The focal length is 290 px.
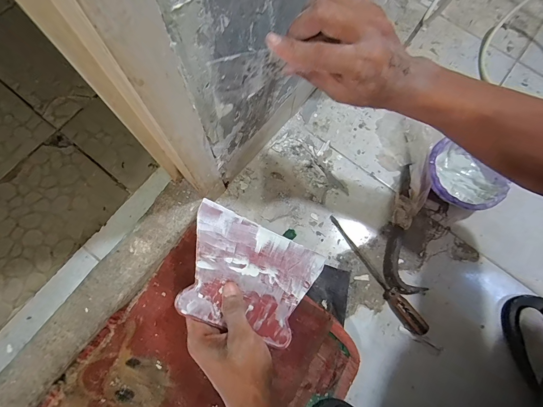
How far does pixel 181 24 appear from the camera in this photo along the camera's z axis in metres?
0.19

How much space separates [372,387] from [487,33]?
2.373 feet

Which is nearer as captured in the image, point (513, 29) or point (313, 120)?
point (313, 120)

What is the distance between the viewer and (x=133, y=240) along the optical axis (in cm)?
43.3

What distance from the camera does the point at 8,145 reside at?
0.54m

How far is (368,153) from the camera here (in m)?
0.54

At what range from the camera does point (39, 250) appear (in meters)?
0.50

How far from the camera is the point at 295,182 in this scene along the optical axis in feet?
1.69

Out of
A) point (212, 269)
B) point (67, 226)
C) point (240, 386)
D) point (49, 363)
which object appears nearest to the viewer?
point (240, 386)

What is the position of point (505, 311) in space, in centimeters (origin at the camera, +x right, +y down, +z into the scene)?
(37.0, 17.2, 46.3)

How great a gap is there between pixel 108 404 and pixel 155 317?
0.398ft

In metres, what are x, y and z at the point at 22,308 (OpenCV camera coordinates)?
(-0.388, 0.163, 0.454)

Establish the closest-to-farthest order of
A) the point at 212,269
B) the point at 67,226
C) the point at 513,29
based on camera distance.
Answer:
the point at 212,269 → the point at 67,226 → the point at 513,29

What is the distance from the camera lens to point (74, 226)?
508mm

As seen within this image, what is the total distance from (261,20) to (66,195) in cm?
46.7

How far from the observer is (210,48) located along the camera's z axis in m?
0.23

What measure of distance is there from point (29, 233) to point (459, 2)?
0.97m

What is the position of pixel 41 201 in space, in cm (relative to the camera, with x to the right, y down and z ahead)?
(-40.8, -0.4, 51.8)

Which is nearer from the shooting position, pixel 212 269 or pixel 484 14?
pixel 212 269

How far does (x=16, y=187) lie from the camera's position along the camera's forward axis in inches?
20.74

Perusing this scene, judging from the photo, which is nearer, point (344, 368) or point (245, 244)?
point (245, 244)

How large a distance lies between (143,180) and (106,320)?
23.6 cm

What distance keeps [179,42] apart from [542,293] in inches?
24.79
